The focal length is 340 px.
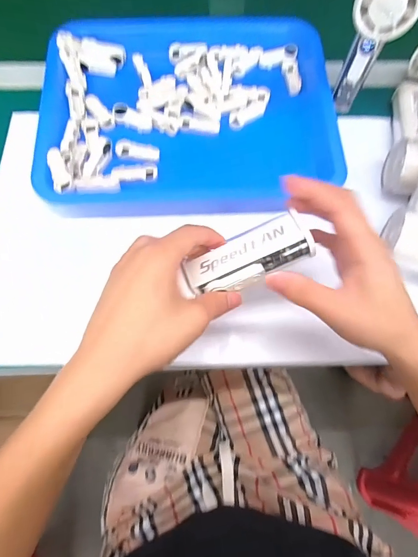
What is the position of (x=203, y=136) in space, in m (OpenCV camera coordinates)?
(-0.007, -0.170, 0.411)

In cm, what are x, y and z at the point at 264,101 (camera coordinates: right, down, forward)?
(6.9, -22.1, 43.0)

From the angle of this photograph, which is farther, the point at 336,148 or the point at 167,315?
the point at 336,148

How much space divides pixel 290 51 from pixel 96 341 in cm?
44.8

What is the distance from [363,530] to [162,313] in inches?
14.69

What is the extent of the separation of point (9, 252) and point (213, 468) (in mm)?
351

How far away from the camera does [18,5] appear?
911 mm

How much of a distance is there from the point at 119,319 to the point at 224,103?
324 millimetres

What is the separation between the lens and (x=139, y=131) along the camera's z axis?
1.364 ft

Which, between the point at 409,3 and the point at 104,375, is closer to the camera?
the point at 104,375

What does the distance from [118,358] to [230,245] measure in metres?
0.126

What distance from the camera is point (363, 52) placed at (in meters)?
0.362

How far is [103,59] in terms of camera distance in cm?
43.5

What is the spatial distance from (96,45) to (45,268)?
284 millimetres

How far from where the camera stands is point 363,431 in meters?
0.998

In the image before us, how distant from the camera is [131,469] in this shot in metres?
0.458

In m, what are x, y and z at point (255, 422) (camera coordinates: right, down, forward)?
(0.057, 0.175, 0.419)

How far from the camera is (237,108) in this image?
418 millimetres

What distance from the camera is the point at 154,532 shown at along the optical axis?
0.392 meters

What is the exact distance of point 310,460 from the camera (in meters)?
0.422

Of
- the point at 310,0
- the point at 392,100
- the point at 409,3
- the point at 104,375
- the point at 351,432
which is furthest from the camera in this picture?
the point at 351,432

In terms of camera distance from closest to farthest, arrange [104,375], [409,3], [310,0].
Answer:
[104,375], [409,3], [310,0]

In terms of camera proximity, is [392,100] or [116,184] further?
[392,100]
